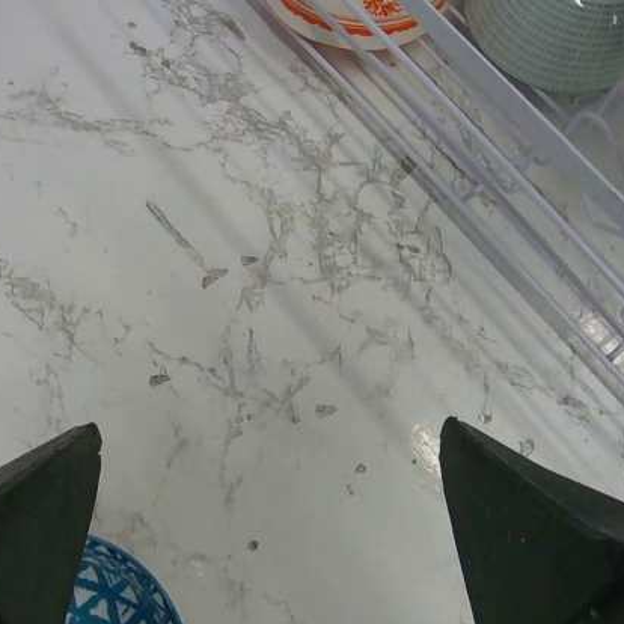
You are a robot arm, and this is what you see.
**Question:** What is the distance that the fingertips are from the green bowl located at (568, 30)?
**Answer:** Around 28.3 cm to the green bowl located at (568, 30).

